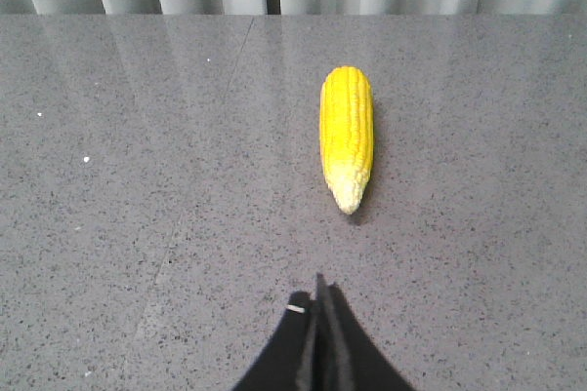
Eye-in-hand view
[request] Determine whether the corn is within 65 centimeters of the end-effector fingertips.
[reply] yep
